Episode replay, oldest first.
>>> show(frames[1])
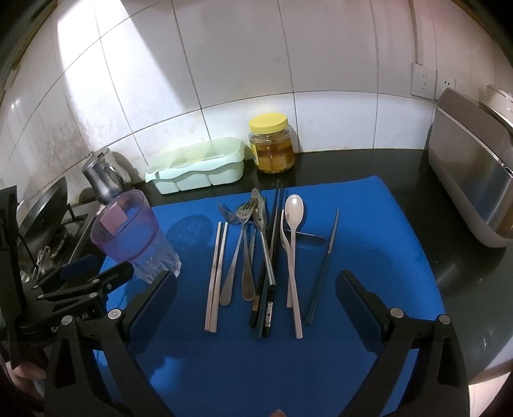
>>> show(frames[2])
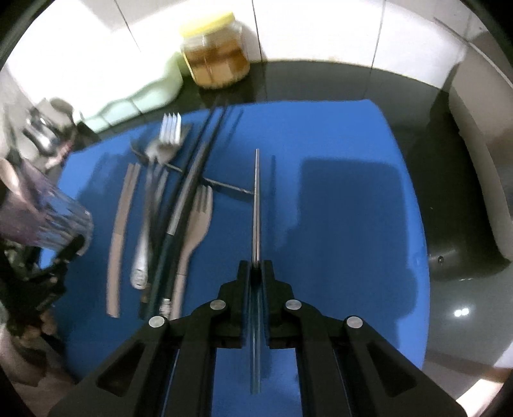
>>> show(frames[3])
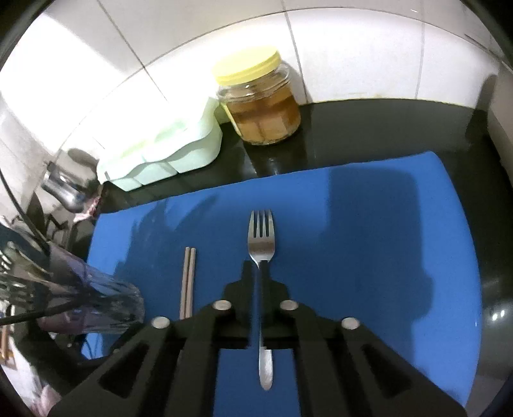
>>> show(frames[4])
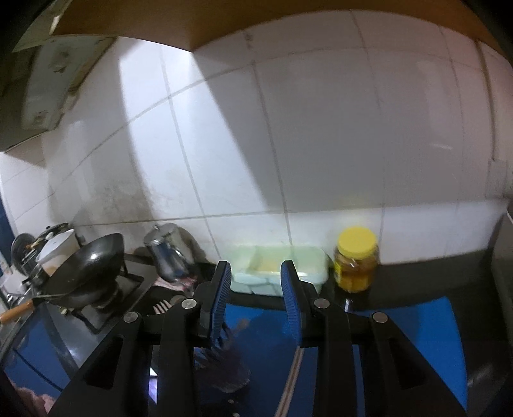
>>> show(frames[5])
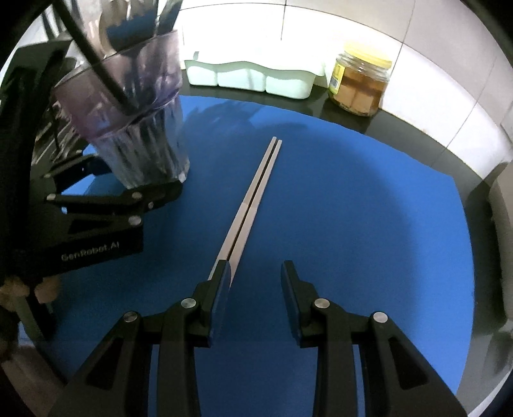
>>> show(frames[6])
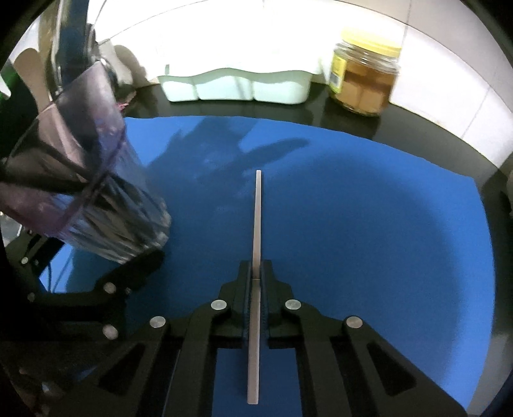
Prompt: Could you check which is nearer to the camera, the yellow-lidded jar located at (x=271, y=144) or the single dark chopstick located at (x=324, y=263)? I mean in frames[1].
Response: the single dark chopstick

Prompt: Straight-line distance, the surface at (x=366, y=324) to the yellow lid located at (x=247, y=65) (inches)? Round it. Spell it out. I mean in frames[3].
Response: ten inches

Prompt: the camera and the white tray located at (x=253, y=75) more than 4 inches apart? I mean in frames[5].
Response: yes

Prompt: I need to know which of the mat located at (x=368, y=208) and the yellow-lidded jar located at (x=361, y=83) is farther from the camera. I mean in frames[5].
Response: the yellow-lidded jar

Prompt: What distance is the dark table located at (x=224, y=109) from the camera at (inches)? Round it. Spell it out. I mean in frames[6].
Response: nine inches

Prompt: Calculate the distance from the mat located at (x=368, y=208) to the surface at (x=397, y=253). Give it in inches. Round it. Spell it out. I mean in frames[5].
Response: two inches

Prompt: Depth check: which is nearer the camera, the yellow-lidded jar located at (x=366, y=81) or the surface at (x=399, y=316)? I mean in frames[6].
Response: the surface at (x=399, y=316)

